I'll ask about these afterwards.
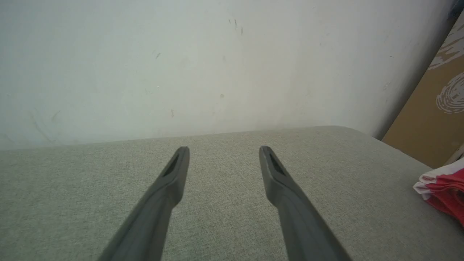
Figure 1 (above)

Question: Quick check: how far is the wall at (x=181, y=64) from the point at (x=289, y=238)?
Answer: around 405 mm

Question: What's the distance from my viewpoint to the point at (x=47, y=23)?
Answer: around 275 mm

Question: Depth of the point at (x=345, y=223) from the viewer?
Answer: around 195 mm

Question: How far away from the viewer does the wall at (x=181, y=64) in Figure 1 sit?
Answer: around 393 mm

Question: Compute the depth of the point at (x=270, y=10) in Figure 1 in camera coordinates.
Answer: around 404 mm

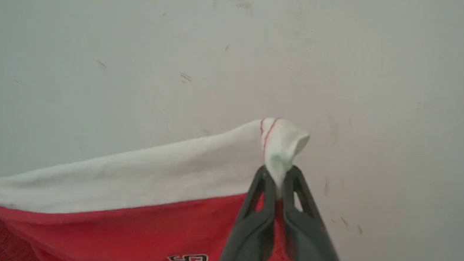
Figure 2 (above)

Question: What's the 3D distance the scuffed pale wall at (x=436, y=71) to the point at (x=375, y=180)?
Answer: around 129 mm

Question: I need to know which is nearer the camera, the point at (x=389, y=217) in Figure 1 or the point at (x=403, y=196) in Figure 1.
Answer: the point at (x=389, y=217) in Figure 1

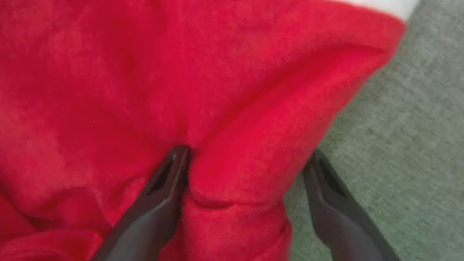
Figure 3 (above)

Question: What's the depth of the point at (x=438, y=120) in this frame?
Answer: around 91 mm

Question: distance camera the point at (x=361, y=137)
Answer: around 97 mm

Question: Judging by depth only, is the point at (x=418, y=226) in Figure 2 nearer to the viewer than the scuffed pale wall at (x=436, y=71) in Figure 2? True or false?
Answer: false

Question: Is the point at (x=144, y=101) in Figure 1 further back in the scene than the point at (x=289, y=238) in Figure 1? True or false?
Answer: true

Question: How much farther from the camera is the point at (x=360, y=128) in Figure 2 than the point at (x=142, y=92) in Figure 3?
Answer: 191 mm

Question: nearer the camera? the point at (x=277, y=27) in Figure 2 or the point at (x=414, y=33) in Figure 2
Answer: the point at (x=414, y=33) in Figure 2

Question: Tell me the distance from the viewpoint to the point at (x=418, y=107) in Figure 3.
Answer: around 92 mm

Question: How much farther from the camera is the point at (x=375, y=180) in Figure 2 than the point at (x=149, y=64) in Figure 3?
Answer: 204 mm

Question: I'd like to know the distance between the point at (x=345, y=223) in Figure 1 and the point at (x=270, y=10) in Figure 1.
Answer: around 447 mm

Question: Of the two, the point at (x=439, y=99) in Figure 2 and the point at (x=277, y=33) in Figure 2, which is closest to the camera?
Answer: the point at (x=439, y=99) in Figure 2

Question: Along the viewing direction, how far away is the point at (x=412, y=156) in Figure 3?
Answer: around 94 mm

